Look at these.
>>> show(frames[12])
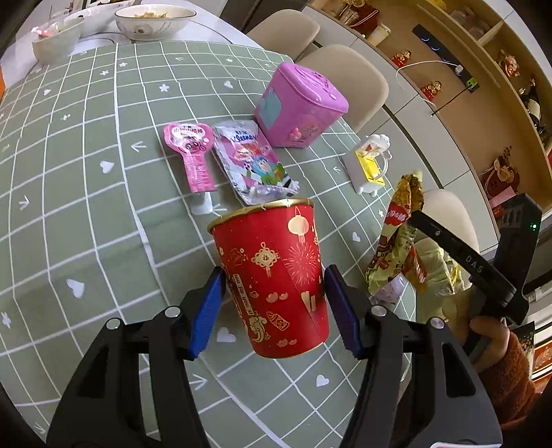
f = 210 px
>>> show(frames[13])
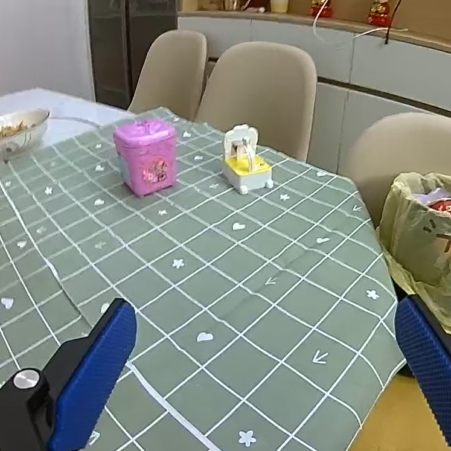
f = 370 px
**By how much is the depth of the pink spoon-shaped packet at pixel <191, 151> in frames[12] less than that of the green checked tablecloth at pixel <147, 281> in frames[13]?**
8.2in

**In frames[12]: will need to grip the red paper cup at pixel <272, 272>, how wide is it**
2.0in

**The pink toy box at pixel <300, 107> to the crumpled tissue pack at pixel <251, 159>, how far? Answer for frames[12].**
2.9in

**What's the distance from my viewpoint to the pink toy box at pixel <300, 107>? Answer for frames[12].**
7.6in

